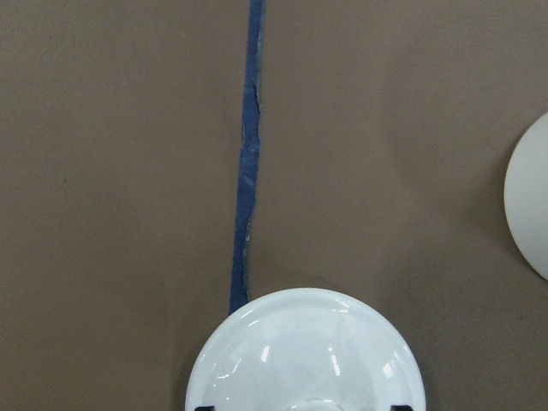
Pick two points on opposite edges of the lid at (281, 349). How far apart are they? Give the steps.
Actual span ≈ 9.2 cm
Edges: (201, 349), (409, 349)
Span in the image = 409 − 201 = 208 px
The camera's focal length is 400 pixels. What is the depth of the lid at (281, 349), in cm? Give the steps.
Distance from the camera = focal length × actual span / span in the image = 400 × 9.2 / 208 = 17.7 cm
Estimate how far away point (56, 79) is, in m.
0.190
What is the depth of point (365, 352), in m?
0.175
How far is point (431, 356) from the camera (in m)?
0.194
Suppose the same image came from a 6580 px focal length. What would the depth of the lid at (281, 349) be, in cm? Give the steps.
Distance from the camera = focal length × actual span / span in the image = 6580 × 9.2 / 208 = 291.0 cm
